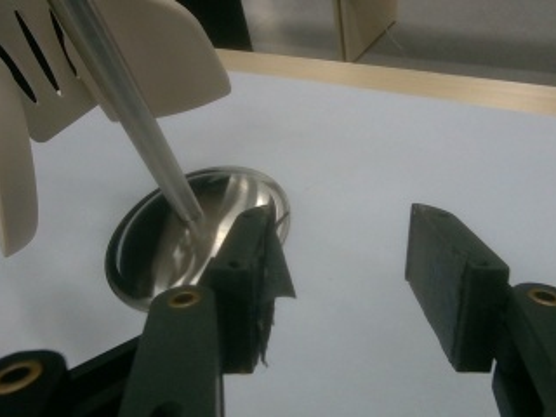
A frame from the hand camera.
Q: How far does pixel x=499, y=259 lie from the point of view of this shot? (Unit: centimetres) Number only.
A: 6.9
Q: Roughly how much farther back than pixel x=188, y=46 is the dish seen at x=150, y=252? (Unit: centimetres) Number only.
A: 4.5
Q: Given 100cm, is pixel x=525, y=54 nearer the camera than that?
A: no
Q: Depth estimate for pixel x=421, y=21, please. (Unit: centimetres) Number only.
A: 199.4
